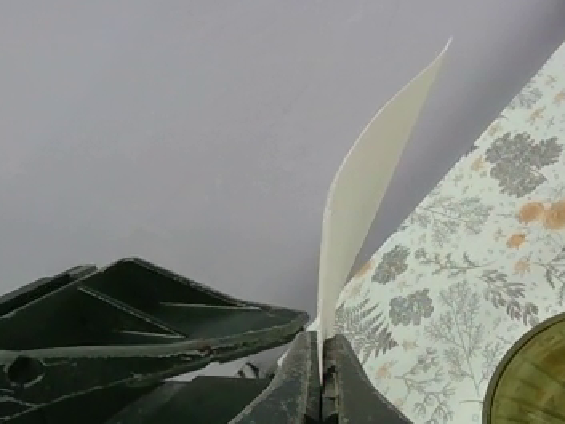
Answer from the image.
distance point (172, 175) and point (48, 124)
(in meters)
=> 0.15
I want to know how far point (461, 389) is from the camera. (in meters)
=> 0.60
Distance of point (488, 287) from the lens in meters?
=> 0.66
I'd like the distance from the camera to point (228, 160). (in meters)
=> 0.81
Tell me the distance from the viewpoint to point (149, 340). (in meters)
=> 0.21
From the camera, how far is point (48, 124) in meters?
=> 0.73
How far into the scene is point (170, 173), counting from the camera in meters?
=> 0.79
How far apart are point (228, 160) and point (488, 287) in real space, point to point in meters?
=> 0.36
